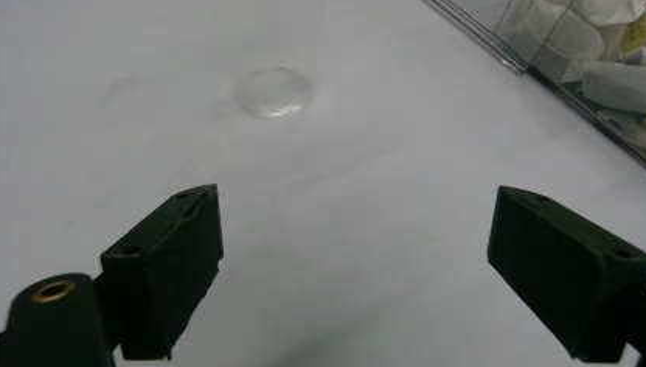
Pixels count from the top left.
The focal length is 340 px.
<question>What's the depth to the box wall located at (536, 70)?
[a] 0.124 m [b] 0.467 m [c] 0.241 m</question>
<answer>c</answer>
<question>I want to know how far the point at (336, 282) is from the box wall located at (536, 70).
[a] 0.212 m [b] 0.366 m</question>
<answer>a</answer>
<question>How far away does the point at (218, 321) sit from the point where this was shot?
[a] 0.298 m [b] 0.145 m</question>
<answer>b</answer>
